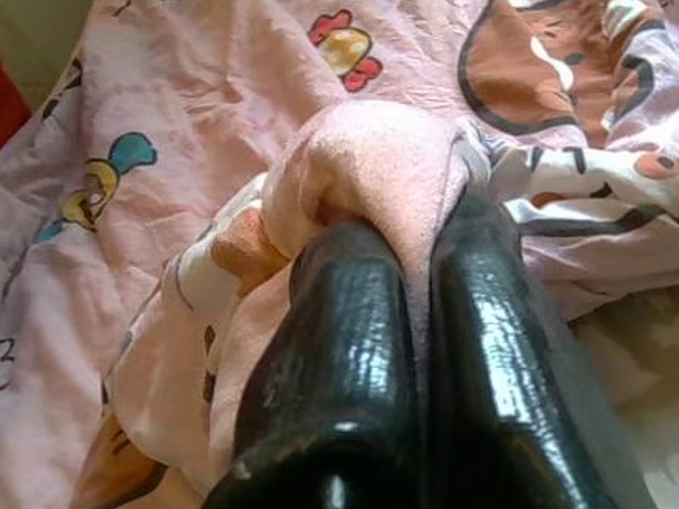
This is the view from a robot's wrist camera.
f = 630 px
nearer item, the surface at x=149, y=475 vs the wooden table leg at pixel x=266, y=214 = Not visible.
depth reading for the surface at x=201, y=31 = 689mm.
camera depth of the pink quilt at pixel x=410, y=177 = 82mm.
